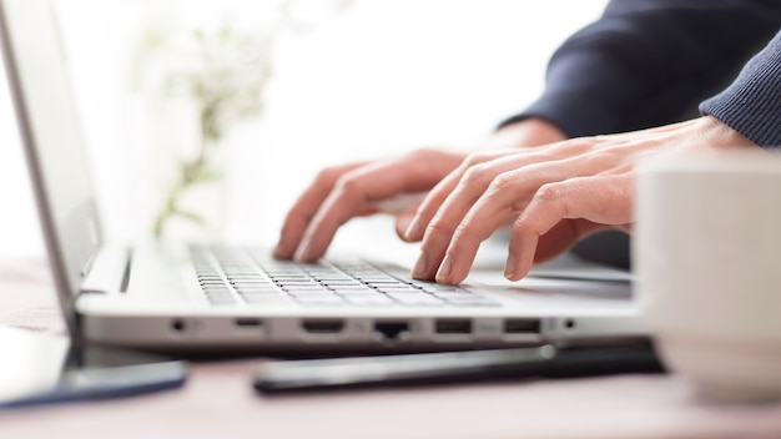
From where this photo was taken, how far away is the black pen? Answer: approx. 0.457 metres
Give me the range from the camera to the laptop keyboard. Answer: approx. 0.609 metres
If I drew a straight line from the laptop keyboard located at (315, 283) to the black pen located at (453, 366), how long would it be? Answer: approx. 0.161 metres
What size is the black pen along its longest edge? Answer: approx. 0.123 metres
